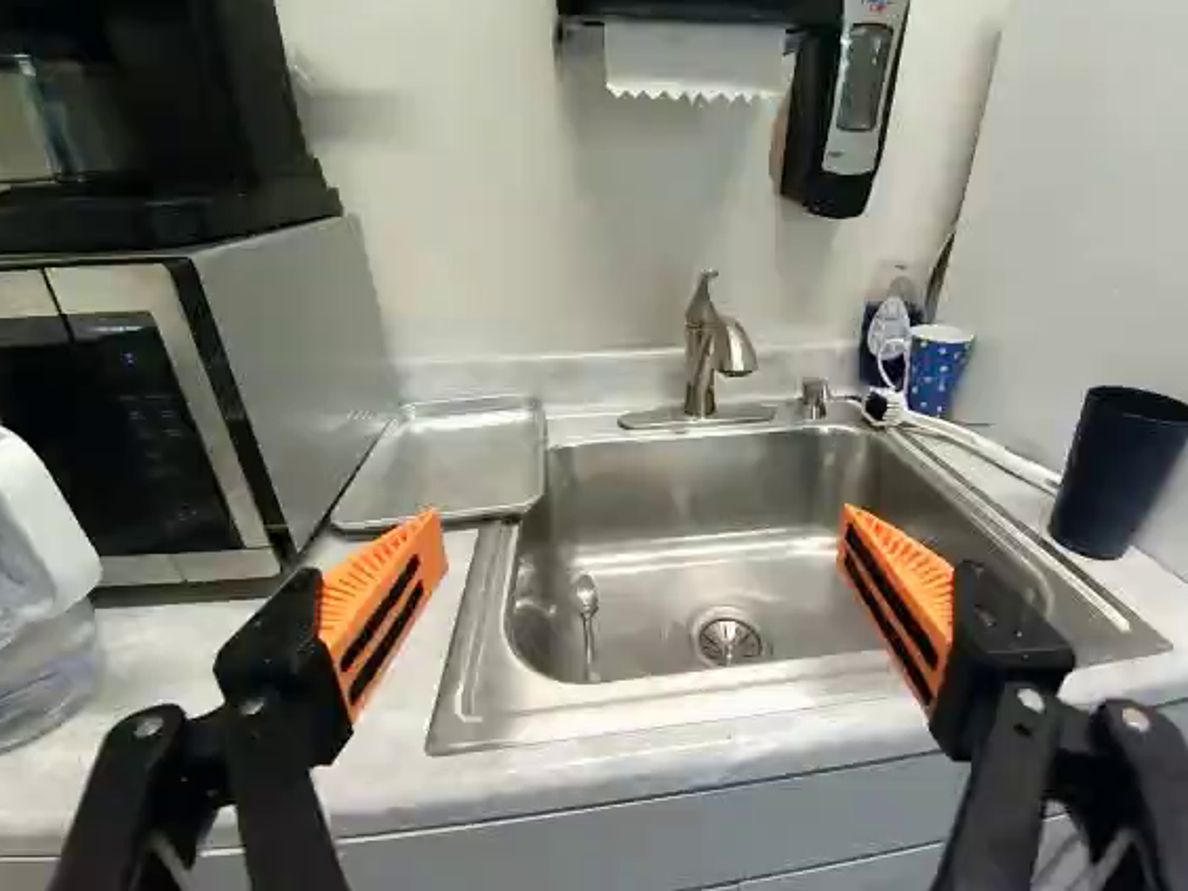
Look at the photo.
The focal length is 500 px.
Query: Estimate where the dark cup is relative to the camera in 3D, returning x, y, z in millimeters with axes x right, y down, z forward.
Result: 474, 70, 482
